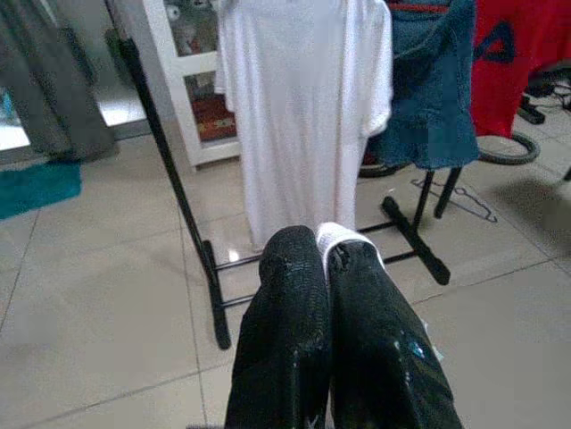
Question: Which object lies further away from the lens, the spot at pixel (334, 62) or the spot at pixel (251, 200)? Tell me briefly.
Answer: The spot at pixel (251, 200).

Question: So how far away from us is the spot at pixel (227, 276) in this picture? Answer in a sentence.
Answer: It's about 114.2 centimetres away.

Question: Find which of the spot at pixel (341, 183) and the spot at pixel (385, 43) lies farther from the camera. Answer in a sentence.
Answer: The spot at pixel (341, 183) is deeper.

